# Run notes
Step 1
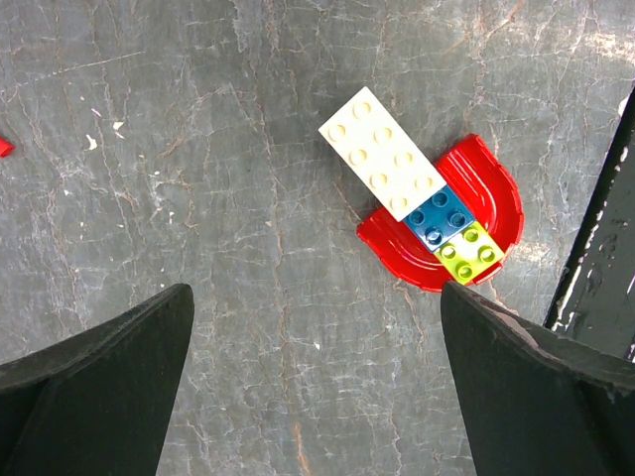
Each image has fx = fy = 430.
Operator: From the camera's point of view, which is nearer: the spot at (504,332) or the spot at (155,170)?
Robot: spot at (504,332)
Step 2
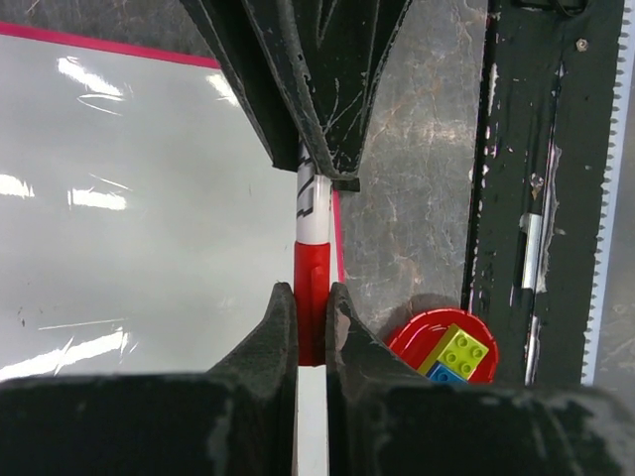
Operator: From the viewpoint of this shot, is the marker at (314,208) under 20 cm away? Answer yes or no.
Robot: Yes
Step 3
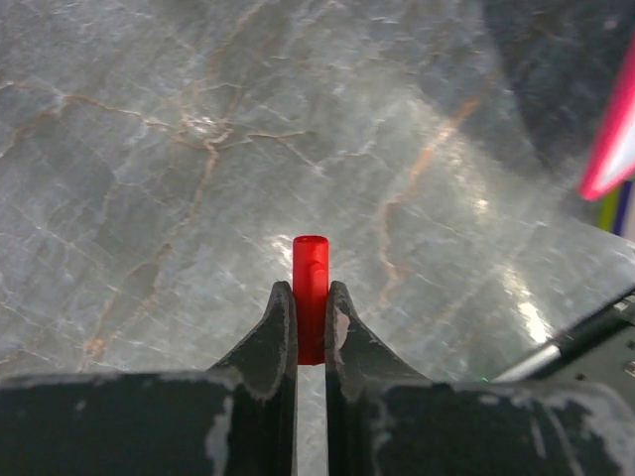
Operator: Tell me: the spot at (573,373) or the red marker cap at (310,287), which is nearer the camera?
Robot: red marker cap at (310,287)
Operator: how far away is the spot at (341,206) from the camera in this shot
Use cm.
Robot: 22.5
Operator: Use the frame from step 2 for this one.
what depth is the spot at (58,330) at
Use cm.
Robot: 21.5
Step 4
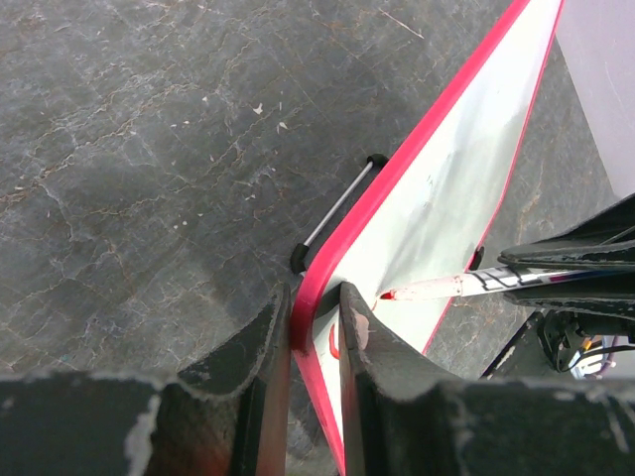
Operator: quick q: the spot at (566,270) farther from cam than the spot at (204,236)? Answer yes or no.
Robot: No
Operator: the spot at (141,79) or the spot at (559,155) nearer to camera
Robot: spot at (141,79)
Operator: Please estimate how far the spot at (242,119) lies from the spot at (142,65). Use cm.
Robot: 8.2
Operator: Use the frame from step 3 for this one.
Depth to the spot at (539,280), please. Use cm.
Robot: 26.2
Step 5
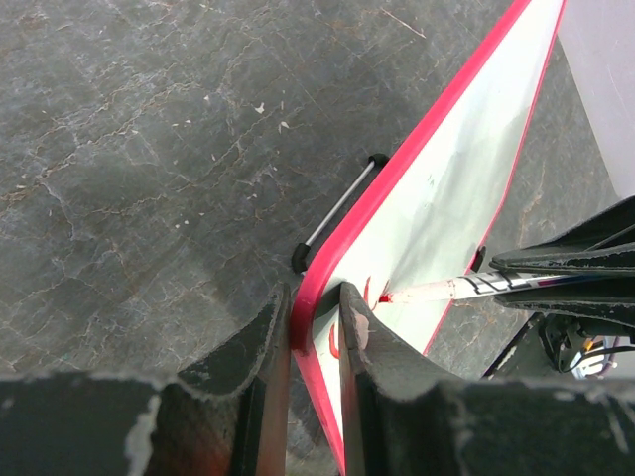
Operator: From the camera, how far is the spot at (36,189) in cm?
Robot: 26.4
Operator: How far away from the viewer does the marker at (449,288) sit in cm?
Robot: 19.3
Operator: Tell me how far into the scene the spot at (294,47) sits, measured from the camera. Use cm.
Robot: 39.1
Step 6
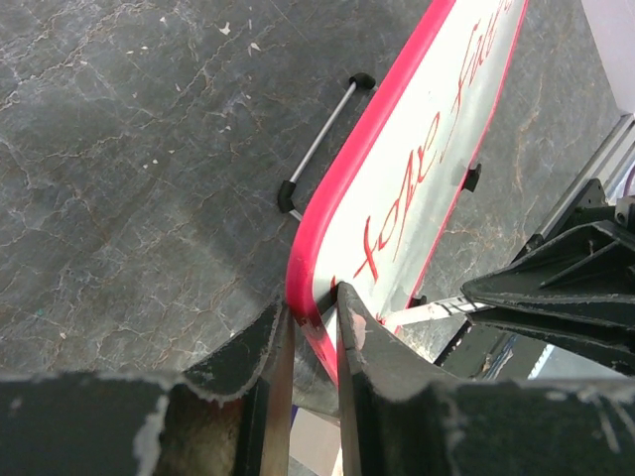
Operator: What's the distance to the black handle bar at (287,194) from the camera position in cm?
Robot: 33.9
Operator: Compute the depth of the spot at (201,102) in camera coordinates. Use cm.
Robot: 30.8
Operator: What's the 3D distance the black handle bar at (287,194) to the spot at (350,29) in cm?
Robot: 17.4
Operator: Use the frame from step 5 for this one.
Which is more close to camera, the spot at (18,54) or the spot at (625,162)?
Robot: spot at (18,54)
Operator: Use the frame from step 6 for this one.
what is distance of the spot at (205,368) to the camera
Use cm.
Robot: 7.8
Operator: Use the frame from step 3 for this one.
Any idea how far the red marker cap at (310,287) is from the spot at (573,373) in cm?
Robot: 24.2
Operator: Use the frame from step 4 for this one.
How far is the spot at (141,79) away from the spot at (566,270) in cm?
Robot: 29.6
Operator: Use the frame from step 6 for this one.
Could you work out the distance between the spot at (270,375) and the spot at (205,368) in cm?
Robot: 1.3
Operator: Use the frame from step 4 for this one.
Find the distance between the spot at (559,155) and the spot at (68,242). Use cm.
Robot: 66.6
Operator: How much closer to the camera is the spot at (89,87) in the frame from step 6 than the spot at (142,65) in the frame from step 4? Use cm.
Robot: 4.3
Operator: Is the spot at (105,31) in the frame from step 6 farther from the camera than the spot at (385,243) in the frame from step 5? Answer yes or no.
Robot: Yes
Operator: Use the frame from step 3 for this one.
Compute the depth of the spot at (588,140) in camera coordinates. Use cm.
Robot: 23.7
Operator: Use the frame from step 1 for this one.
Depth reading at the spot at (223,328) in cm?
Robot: 34.6
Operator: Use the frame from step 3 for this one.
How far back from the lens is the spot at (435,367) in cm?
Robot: 26.9
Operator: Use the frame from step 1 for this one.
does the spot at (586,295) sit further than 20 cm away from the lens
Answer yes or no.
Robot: Yes
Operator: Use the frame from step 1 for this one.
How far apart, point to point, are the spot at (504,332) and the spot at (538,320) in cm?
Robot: 25.0
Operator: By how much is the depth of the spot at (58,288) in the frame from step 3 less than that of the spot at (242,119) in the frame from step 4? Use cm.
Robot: 13.8
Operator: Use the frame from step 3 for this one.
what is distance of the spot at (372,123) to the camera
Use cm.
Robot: 21.4
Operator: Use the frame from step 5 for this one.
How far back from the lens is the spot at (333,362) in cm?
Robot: 16.3
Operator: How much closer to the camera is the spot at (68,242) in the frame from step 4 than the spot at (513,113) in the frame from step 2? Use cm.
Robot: 11.9
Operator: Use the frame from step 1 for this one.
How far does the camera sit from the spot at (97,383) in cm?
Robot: 8.5
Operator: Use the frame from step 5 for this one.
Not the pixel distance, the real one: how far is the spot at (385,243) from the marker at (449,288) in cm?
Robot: 4.8
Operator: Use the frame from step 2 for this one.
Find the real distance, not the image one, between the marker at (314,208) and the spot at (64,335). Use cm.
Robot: 16.9
